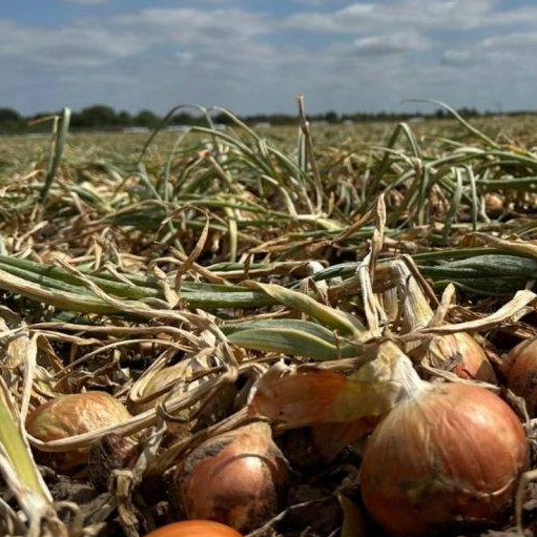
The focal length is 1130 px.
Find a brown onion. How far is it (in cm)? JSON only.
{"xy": [441, 460], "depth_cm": 47.8}
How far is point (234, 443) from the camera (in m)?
0.535
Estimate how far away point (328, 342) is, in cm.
56.8
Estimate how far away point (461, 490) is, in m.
0.481
